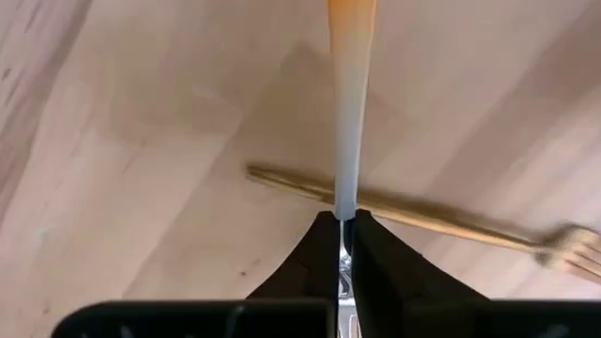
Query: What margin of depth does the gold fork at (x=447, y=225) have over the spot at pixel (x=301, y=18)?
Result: 5cm
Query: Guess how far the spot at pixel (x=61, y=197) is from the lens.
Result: 11cm
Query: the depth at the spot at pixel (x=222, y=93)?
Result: 10cm
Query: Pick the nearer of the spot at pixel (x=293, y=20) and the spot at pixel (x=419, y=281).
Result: the spot at pixel (x=419, y=281)
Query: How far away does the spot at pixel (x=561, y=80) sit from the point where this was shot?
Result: 11cm
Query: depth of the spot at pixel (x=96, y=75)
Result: 9cm
